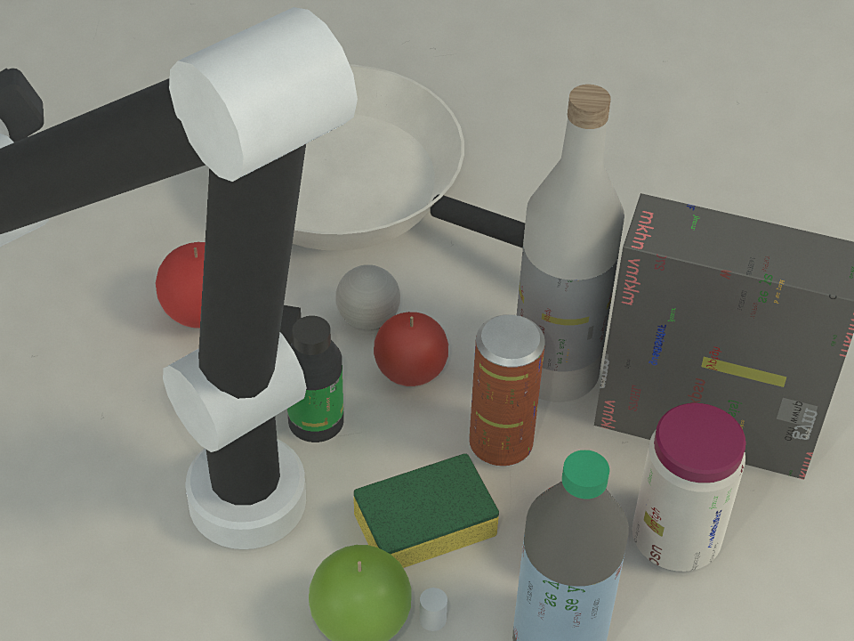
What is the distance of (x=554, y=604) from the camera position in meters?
1.066

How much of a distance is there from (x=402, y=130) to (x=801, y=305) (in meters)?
0.537

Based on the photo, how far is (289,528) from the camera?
121.2cm

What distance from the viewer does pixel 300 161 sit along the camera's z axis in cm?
89.5

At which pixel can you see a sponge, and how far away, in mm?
(427, 511), 1198 mm

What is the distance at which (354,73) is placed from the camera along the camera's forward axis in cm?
154.1

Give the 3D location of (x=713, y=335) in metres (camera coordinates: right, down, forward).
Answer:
(0.217, 0.011, 1.177)

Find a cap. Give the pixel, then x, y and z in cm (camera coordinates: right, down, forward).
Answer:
(433, 609), at (0.5, 21.3, 114.5)

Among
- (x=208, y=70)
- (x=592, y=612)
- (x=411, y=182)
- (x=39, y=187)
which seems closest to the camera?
(x=208, y=70)

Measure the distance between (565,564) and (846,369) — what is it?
1.428 ft

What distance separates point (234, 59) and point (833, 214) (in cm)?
81.6

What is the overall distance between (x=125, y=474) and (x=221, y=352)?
0.257m

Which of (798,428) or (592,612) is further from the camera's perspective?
(798,428)

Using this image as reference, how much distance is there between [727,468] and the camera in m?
1.111

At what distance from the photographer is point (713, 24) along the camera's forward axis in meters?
1.670

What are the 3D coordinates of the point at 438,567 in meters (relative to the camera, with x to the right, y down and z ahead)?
(0.009, 0.191, 1.202)

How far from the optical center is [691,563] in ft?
3.902

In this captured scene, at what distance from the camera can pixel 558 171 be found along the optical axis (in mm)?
1165

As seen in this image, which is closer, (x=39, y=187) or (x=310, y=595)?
(x=39, y=187)
